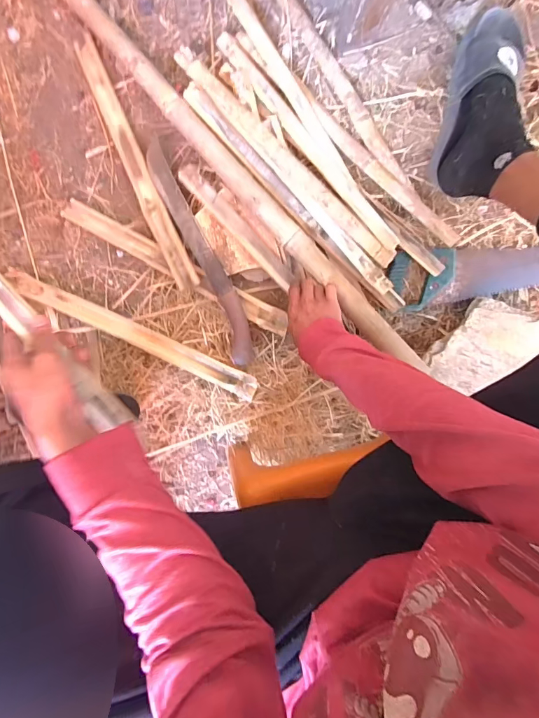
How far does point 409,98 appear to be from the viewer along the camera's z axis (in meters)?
0.611

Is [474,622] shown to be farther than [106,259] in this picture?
No

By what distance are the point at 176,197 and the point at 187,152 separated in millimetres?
95

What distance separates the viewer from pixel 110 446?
0.356 meters

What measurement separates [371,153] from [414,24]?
236 mm

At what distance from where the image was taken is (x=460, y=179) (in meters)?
0.586

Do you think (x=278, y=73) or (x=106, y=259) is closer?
(x=278, y=73)

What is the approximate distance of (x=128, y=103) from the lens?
649 mm

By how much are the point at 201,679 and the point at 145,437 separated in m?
0.492

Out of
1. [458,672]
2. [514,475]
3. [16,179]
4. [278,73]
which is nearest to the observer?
[458,672]

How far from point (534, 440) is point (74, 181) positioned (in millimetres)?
773

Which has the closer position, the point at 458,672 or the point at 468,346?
the point at 458,672

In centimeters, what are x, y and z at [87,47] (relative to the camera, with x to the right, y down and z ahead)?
(-32.5, -55.4, 62.8)

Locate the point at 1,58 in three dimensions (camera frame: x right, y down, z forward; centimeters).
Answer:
(-49.9, -55.9, 64.6)

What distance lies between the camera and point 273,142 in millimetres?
606

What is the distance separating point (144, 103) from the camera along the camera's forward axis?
656 mm

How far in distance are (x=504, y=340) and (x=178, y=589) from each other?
0.570 meters

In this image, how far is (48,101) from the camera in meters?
0.660

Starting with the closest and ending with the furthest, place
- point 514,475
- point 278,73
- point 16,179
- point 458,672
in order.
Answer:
point 458,672
point 514,475
point 278,73
point 16,179

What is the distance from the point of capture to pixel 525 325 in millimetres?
622

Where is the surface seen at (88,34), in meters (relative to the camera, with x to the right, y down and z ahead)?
(-0.325, -0.582, 0.632)

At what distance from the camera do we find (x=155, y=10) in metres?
0.629

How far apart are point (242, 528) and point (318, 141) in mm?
576
